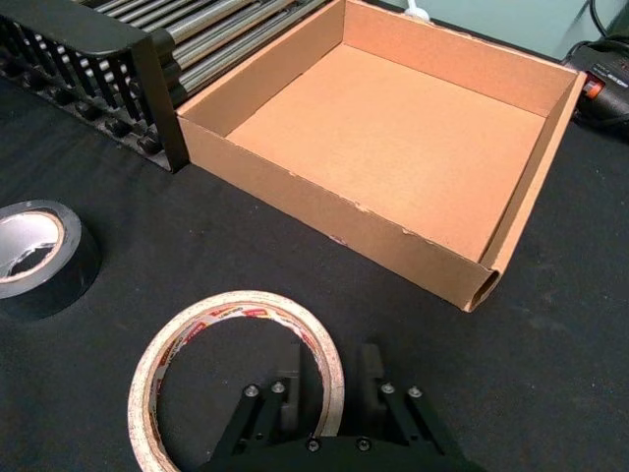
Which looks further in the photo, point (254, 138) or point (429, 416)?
point (254, 138)

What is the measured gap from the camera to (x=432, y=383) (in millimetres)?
179

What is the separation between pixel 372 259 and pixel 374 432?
0.092 m

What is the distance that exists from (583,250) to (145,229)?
0.257 meters

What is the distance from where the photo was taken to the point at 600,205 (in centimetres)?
24.6

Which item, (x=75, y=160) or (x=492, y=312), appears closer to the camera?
(x=492, y=312)

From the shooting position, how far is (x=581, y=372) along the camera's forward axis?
184 mm

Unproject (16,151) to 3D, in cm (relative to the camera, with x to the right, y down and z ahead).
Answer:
(-20.6, -6.2, 26.2)

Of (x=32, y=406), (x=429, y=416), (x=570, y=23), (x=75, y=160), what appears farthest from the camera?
(x=570, y=23)

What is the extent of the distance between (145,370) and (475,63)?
0.307 meters

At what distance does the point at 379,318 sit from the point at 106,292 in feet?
0.470

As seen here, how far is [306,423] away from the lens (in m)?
0.175

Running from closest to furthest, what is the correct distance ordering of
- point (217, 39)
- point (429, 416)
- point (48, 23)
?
1. point (429, 416)
2. point (48, 23)
3. point (217, 39)

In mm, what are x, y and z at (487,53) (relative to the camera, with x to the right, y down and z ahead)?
(129, -142, 290)

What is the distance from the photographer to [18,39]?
27.3 centimetres

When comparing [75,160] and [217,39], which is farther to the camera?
[75,160]

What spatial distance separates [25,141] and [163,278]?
0.164m

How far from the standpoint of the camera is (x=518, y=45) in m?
0.367

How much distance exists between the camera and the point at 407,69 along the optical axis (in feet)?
1.080

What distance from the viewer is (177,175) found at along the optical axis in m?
0.252

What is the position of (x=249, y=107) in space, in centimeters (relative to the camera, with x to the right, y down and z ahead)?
(-4.9, -9.7, 28.0)

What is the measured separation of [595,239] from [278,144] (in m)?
0.209

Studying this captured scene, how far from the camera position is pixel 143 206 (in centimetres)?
23.7
